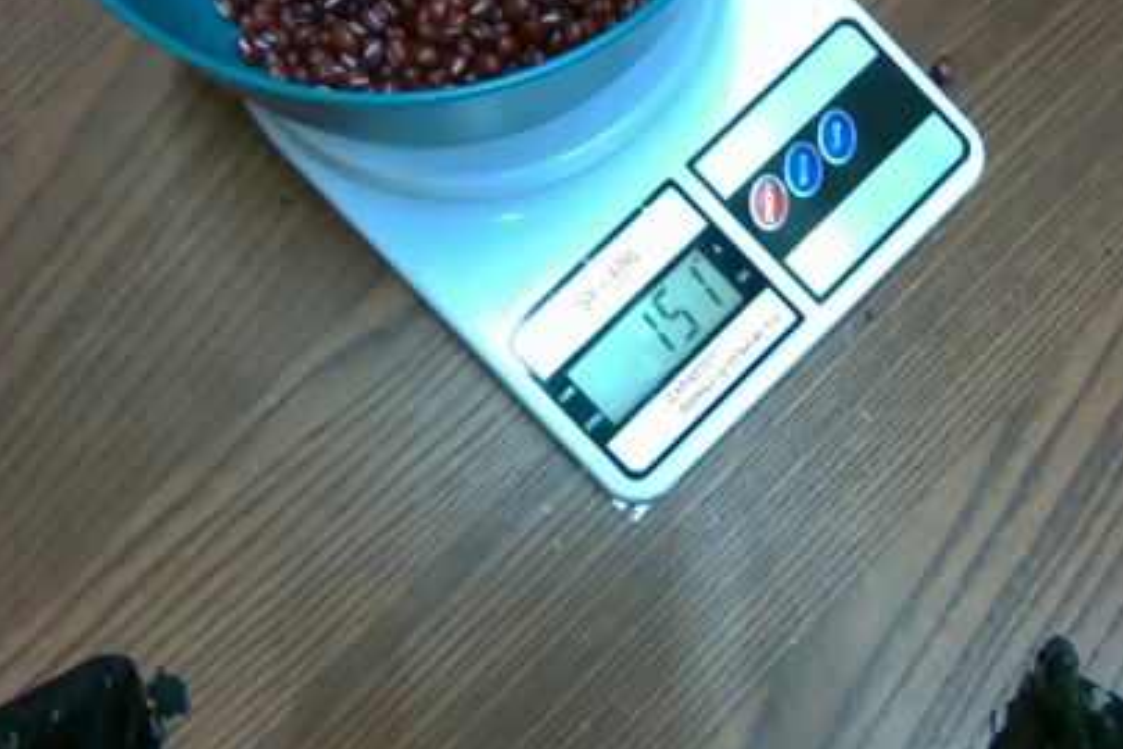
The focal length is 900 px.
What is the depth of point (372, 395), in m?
0.269
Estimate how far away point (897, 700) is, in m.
0.255
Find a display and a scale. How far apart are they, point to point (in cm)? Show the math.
Display: at (666, 323), depth ≈ 25.4 cm
Scale: at (641, 245), depth ≈ 25.5 cm
Gap across the image ≈ 2.3 cm
Depth gap = 25.5 - 25.4 = 0.1 cm
Total distance = √(gap across the image² + depth gap²) = √(2.3² + 0.1²) = 2.3 cm
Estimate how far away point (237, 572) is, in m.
0.261
